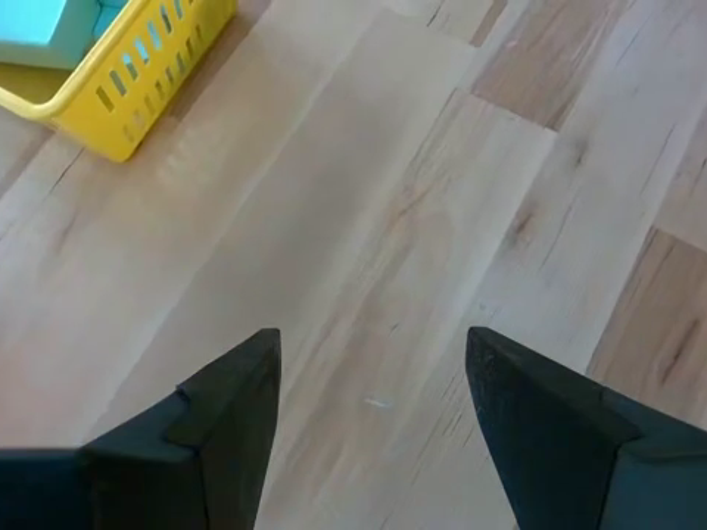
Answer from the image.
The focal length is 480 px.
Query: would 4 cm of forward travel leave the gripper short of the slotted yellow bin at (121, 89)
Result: Yes.
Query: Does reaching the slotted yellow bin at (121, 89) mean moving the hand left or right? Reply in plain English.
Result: Compared with the jaws, the slotted yellow bin at (121, 89) is off to the left.
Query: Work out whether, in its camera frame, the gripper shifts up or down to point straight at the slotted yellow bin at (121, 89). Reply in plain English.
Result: As shown by the wrist cam, the gripper reaches the slotted yellow bin at (121, 89) in aim by moving up.
